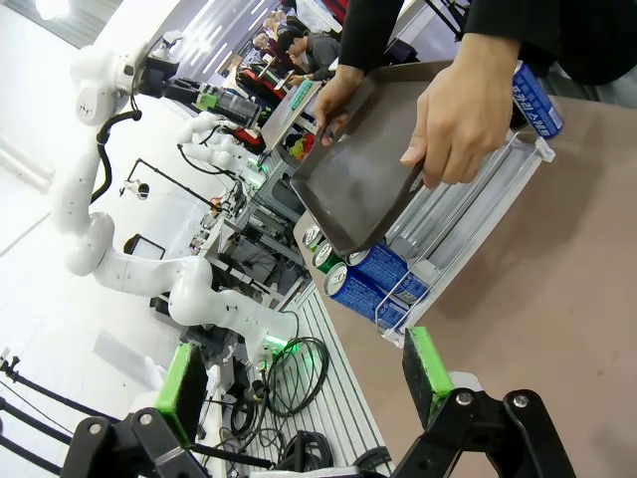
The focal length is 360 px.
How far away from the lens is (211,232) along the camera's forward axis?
2693 mm

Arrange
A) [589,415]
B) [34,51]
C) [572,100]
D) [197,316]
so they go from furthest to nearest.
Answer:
[34,51] → [197,316] → [572,100] → [589,415]

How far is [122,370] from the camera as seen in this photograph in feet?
2.876

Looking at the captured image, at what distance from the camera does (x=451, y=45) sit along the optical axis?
296.4 cm

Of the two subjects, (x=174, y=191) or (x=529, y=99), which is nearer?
(x=529, y=99)

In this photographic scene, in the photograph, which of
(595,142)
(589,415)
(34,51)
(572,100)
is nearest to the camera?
(589,415)

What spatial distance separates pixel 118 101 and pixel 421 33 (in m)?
4.127

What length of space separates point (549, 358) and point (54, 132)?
468.2 centimetres

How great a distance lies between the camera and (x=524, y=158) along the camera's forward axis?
1.603ft

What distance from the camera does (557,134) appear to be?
1.487ft

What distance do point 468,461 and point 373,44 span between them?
71.9 centimetres

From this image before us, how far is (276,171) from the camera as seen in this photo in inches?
99.88

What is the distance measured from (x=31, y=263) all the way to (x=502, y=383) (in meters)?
3.736

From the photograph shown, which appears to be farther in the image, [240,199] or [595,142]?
[240,199]

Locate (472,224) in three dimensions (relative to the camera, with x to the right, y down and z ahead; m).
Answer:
(0.235, -0.036, 0.521)

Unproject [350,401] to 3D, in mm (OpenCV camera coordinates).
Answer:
(71, 340, 751)

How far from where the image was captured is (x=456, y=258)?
51.4 cm

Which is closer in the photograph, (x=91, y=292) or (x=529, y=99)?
(x=529, y=99)

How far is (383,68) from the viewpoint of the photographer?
0.611 meters

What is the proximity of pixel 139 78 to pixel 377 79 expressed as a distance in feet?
1.561

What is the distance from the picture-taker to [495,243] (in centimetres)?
47.4

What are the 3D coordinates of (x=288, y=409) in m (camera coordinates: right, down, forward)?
(-0.082, 0.436, 0.910)

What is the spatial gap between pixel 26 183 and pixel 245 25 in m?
3.670
